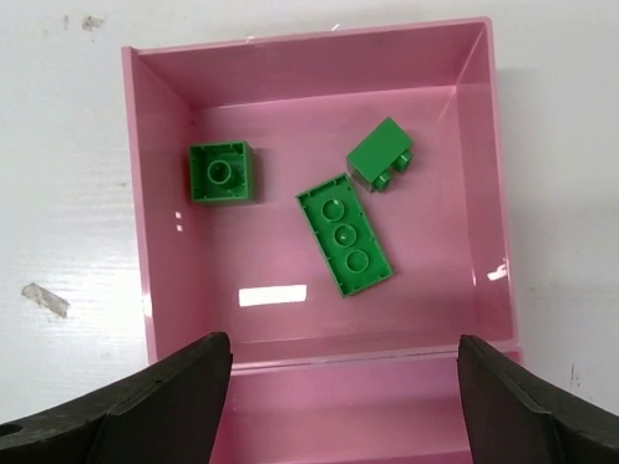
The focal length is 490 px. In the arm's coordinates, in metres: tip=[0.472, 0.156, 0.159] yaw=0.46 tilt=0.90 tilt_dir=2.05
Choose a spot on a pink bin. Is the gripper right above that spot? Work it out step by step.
Pink bin: at (343, 429)
Spot straight below the gripper: (358, 322)
Gap right in the image ≈ -0.009 m
Gap up in the image ≈ -0.064 m
Image right, in the arm's axes = (cos(yaw), sin(yaw)) = (cos(0.46), sin(0.46)) = (0.896, 0.444)
Image up, in the arm's axes = (-sin(yaw), cos(yaw)) = (-0.444, 0.896)
Move = gap right * image right + gap up * image up = -0.009 * (0.896, 0.444) + (-0.064) * (-0.444, 0.896) = (0.020, -0.061) m
New position = tip + move = (0.472, 0.156) + (0.020, -0.061) = (0.492, 0.095) m
Distance to move = sqrt(0.020^2 + (-0.061)^2) = 0.064 m
Lined up (within 0.02 m)? 0.064 >= 0.02, so no
